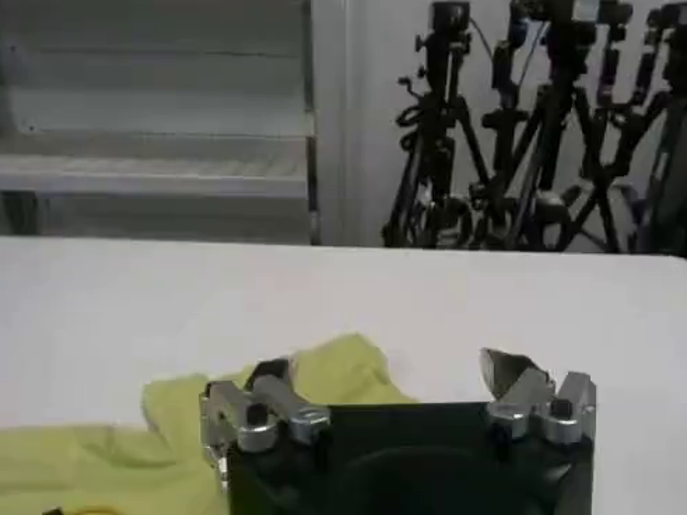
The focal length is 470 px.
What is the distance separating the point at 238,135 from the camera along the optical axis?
1.302m

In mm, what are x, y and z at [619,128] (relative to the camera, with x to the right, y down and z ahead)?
(693, -326, 1108)

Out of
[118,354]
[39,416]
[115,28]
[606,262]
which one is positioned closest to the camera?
[39,416]

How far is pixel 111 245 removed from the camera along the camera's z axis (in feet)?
1.697

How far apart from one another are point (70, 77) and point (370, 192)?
0.873 m

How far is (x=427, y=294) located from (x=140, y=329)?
237mm

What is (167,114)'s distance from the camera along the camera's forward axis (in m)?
1.309

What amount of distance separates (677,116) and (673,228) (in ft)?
0.831

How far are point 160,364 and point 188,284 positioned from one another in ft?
0.379

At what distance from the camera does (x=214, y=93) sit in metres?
1.271

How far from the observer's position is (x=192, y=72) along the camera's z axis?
1.256 meters

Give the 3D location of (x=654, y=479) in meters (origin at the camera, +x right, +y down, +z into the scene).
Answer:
(0.166, 0.118, 0.229)

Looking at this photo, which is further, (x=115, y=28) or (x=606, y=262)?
(x=115, y=28)

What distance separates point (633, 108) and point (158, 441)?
1.285m

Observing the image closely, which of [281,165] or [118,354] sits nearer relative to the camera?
[118,354]

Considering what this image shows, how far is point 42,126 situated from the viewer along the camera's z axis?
1.357 metres

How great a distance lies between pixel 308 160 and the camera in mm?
823

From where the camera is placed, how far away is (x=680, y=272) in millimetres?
441

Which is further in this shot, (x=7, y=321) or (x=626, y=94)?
(x=626, y=94)

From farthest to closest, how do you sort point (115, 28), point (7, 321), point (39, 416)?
point (115, 28) → point (7, 321) → point (39, 416)

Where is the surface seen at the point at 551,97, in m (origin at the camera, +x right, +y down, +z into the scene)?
(0.454, -0.349, 0.975)

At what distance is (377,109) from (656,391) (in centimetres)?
123.3

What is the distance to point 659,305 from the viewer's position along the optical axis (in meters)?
0.384
